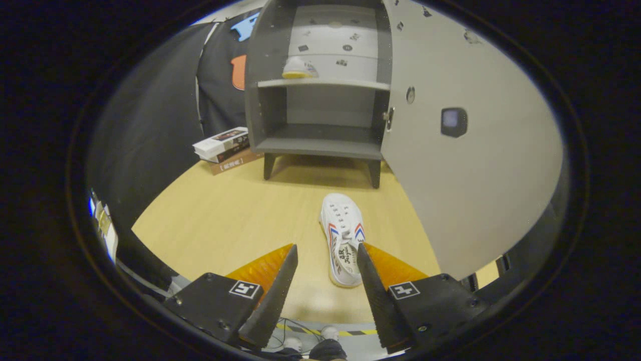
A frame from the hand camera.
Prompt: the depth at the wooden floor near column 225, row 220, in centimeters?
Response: About 32.2cm

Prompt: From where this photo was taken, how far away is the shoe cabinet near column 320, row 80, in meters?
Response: About 0.318m

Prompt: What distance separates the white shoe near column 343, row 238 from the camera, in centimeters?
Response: About 24.1cm

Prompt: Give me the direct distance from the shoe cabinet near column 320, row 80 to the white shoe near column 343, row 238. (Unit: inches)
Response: About 15.6in

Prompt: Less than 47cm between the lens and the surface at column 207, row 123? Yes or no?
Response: No

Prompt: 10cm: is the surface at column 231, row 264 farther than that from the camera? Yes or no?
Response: Yes

